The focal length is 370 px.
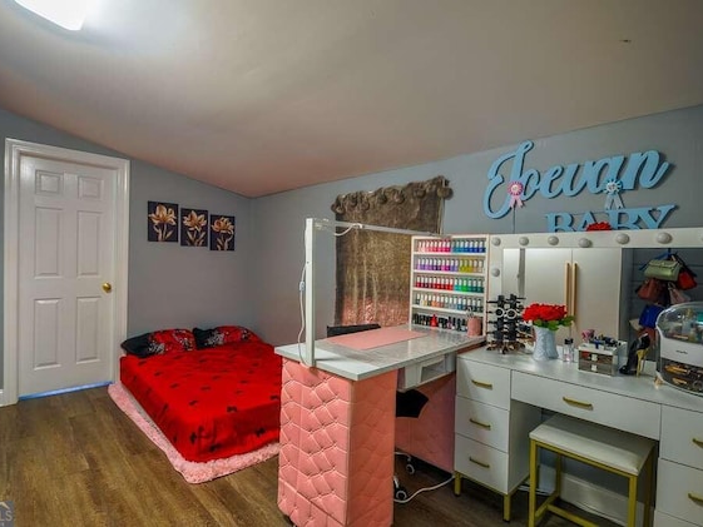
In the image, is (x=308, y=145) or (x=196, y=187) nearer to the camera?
(x=308, y=145)

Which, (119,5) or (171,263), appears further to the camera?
(171,263)

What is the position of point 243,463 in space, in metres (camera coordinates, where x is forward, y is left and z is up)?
(2.21, 0.65, -1.20)

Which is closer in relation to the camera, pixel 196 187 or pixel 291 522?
pixel 291 522

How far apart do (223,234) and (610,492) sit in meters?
3.92

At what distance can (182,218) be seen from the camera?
392 centimetres

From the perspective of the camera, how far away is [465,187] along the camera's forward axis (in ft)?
8.34

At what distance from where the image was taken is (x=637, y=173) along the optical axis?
1880 mm

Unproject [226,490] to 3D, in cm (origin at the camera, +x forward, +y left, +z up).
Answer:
(197, 68, -122)

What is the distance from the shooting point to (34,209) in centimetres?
308

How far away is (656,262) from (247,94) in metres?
2.27

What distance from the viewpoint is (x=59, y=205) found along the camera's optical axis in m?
3.20

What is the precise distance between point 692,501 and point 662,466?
0.12 metres

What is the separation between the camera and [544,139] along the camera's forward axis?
2175 millimetres

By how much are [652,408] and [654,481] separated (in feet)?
1.96

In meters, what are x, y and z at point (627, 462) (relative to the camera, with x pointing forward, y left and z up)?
(1.53, -1.09, -0.79)

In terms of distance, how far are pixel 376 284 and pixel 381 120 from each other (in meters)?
1.34

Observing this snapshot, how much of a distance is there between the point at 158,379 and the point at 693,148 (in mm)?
3538

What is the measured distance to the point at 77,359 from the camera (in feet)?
11.0

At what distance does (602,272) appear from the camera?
194cm

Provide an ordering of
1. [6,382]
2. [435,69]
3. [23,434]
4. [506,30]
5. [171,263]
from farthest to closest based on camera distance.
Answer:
[171,263], [6,382], [23,434], [435,69], [506,30]

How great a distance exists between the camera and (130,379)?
10.2 feet

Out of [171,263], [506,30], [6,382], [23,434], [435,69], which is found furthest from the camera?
[171,263]
